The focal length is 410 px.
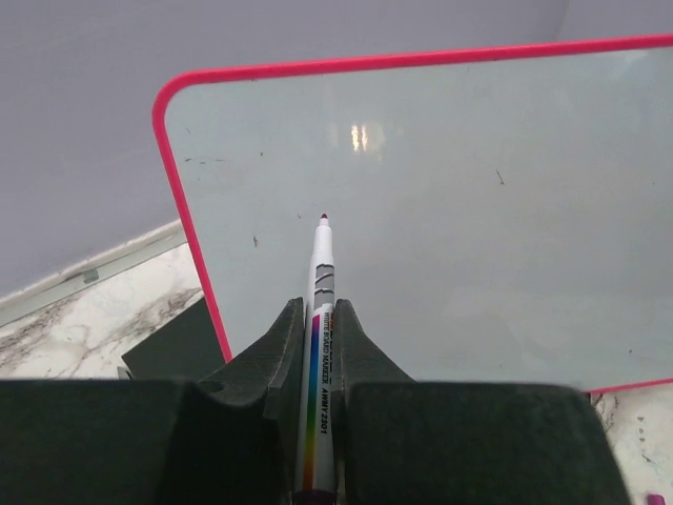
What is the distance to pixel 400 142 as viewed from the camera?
0.715ft

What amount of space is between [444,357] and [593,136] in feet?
0.610

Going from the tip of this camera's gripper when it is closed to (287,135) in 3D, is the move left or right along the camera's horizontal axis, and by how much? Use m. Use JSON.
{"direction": "left", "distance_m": 0.020}

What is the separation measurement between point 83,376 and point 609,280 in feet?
1.586

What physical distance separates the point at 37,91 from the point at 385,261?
0.321 metres

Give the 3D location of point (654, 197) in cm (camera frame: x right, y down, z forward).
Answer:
(20.9, -4.0, 27.1)

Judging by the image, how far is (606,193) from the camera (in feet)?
0.880

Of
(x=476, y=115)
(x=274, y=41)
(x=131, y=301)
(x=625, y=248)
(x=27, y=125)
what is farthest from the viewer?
(x=131, y=301)

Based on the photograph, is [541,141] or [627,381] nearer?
[541,141]

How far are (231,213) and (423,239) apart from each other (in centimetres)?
11.4

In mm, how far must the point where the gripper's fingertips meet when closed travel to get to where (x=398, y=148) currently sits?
111

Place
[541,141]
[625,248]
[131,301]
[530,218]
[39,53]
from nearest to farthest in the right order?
1. [541,141]
2. [530,218]
3. [625,248]
4. [39,53]
5. [131,301]

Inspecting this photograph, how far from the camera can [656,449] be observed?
0.370 metres

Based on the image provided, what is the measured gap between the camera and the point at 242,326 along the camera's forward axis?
0.270 m

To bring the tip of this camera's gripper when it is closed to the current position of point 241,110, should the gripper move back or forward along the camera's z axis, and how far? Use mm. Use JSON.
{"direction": "forward", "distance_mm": 52}

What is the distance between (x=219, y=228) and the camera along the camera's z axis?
23.2 cm

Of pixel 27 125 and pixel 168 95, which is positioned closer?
pixel 168 95

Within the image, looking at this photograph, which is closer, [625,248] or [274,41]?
[625,248]

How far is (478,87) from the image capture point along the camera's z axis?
209 millimetres

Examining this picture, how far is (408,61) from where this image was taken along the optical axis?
0.646 ft

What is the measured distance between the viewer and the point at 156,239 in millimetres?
515

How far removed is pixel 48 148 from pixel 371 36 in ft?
1.199

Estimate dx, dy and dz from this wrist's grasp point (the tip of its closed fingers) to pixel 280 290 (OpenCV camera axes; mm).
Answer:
(-30, 2, 108)

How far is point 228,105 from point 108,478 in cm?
19.4

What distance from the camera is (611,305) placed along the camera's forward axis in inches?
12.71

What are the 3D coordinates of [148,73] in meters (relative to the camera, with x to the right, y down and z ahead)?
(-0.176, -0.170, 0.376)

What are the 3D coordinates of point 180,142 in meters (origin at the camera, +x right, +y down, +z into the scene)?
(-0.080, -0.058, 0.205)
